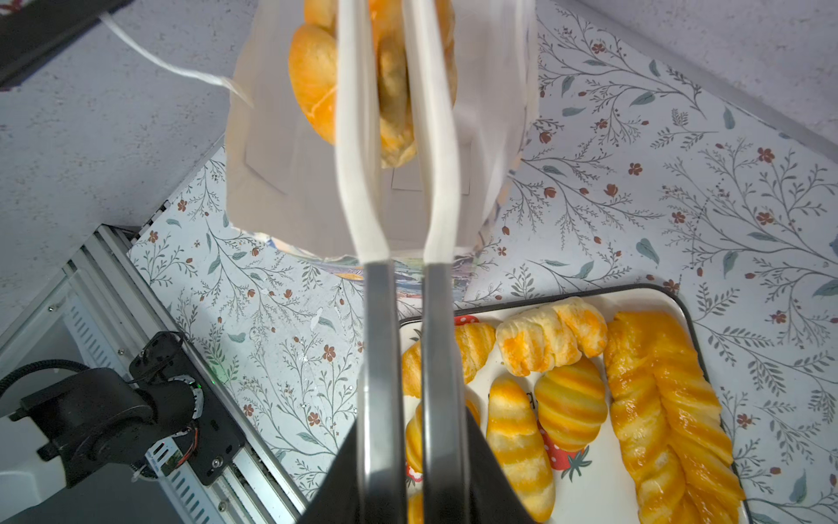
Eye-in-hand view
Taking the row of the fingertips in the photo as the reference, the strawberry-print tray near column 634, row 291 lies above it.
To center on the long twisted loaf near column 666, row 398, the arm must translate right.
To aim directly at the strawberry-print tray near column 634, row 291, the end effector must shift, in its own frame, down.
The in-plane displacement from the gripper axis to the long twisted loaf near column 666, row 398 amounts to 26 cm to the right and 17 cm down.
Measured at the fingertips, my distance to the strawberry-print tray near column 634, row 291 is 35 cm.
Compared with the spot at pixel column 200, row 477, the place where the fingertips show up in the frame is higher.
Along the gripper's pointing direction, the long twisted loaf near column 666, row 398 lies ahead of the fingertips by 14 cm.
